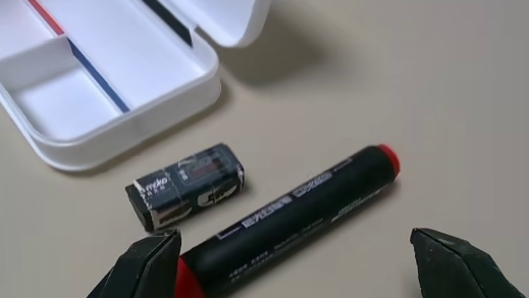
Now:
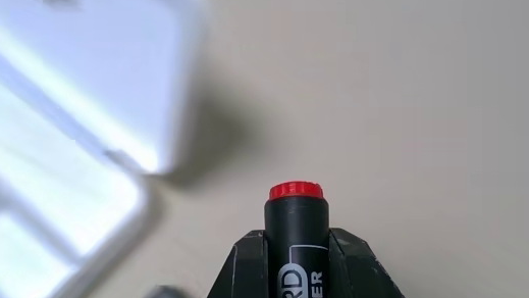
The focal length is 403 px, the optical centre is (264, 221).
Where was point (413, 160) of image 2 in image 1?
[498, 102]
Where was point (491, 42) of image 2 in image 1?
out of view
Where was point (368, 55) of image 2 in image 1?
[454, 14]
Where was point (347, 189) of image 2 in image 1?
[421, 113]
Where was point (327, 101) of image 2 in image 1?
[408, 41]
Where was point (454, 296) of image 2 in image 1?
out of view
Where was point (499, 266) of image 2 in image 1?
out of view
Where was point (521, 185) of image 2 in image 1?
out of view
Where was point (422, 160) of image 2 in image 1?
[508, 104]
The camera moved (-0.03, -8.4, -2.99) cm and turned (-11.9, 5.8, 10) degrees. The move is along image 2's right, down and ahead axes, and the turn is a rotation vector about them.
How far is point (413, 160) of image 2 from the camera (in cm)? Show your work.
In image 1: (498, 102)
Lens distortion: small
Corrected for the turn = (498, 102) rotated by (11.9, -5.8, -10) degrees = (434, -26)
Disparity in y = -26 - 160 = -186 px
Pixels from centre = -26 - 221 = -247 px
Depth = (focal length * move down - pixels from centre * move ahead) / disparity = (403 * (-8.4) - (-247) * (-2.99)) / (-186) = (-3385.2 - 738.53) / (-186) = -4123.73 / (-186) = 22.2 cm
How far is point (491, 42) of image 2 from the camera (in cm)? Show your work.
In image 1: out of view, so can't triangulate
Depth ~ 25.4 cm
